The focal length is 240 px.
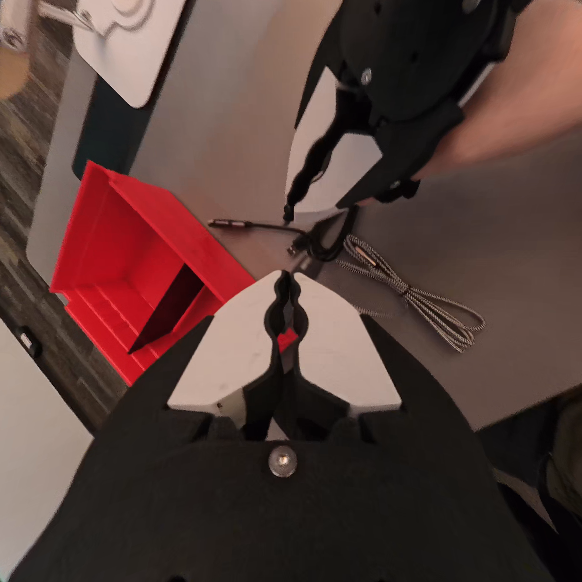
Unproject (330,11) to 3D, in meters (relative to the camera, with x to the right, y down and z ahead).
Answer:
(0.039, -0.274, 0.240)

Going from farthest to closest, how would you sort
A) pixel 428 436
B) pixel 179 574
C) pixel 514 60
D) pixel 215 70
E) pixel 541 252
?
1. pixel 215 70
2. pixel 541 252
3. pixel 514 60
4. pixel 428 436
5. pixel 179 574

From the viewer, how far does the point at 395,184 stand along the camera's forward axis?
130 mm

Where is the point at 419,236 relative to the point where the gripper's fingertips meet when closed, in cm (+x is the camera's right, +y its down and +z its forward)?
(13.5, -4.8, 11.2)

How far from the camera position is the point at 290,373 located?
34.4 centimetres

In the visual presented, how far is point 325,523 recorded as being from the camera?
0.138ft

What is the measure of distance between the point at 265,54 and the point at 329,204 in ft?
0.786

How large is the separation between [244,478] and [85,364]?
8.538ft

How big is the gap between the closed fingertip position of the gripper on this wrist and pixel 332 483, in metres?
0.108

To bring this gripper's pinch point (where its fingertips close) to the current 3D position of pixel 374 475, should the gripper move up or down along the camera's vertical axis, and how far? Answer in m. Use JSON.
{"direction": "down", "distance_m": 0.045}

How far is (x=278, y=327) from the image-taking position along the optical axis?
10.7cm

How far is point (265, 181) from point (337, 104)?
0.179 m

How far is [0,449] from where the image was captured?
1.743 m

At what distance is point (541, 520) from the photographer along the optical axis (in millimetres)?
440

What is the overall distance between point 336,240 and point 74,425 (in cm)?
284.2

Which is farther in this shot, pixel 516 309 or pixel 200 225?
pixel 200 225

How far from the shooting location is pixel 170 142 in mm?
341

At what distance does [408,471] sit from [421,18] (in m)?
0.153

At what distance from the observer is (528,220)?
8.70 inches

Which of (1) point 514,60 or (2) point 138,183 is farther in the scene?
(2) point 138,183

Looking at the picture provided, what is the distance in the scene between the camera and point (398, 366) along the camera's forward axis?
0.075 m

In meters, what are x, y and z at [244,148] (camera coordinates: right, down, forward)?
(-0.058, -0.177, 0.304)

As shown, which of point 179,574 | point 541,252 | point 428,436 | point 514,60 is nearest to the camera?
point 179,574

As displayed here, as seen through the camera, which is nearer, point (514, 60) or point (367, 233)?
point (514, 60)

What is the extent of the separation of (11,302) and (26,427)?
1125 millimetres

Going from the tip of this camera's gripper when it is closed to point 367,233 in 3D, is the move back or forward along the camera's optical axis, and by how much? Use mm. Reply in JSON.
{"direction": "forward", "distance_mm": 130}

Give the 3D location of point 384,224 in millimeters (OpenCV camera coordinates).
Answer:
(101, -73, 266)
